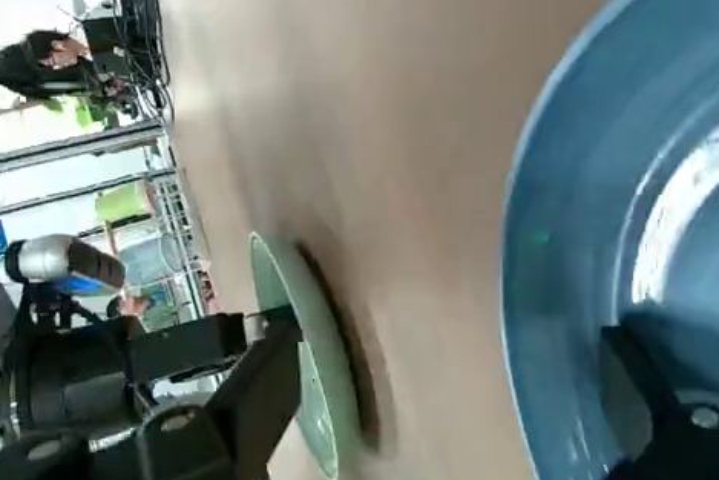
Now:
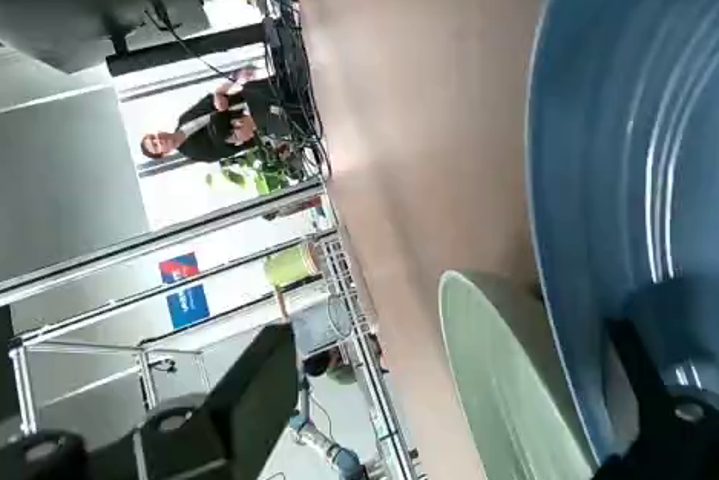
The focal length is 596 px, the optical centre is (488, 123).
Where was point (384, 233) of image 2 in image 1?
[223, 182]
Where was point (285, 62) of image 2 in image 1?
[135, 8]
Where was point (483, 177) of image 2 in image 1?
[293, 156]
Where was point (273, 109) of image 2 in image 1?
[117, 50]
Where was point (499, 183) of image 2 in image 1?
[300, 162]
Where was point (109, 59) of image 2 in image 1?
out of view
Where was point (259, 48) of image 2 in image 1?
out of view
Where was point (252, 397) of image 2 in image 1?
on the gripper
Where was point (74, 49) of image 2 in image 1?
out of view
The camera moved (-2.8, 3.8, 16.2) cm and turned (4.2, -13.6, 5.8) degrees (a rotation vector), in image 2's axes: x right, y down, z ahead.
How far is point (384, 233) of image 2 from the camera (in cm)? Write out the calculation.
Match in image 1: (223, 182)
Lens distortion: small
With the camera's turn undone = (223, 182) rotated by (-4.2, 13.6, -5.8) degrees = (386, 239)
Parallax in y = 239 - 233 = 6 px, too small to triangulate
Depth by eye: about 64.5 cm
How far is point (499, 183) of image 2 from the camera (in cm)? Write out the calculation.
Match in image 1: (300, 162)
Lens distortion: small
With the camera's turn undone = (300, 162) rotated by (-4.2, 13.6, -5.8) degrees = (453, 215)
Parallax in x = 453 - 499 = -46 px
Pixels from centre = 453 - 488 = -35 px
Depth = (focal length * move right - pixels from centre * move ahead) / parallax = (596 * (-2.8) - (-35) * 16.2) / (-46) = (-1668.8 - (-567)) / (-46) = -1101.8 / (-46) = 24.0 cm
